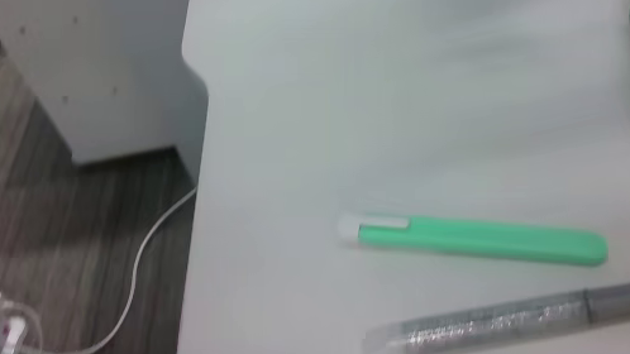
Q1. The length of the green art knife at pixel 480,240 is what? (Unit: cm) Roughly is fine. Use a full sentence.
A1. Measured along its longest side, the green art knife at pixel 480,240 is about 13 cm.

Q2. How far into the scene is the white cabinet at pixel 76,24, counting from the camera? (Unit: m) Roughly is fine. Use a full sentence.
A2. The white cabinet at pixel 76,24 lies at roughly 1.38 m from the camera.

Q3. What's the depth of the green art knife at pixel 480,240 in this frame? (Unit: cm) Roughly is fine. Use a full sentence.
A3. Measured from the camera, the green art knife at pixel 480,240 is 36 cm away.

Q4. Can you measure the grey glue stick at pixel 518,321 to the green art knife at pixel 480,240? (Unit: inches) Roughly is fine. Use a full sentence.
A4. Measured in 3D, the distance from the grey glue stick at pixel 518,321 to the green art knife at pixel 480,240 is 2 in.

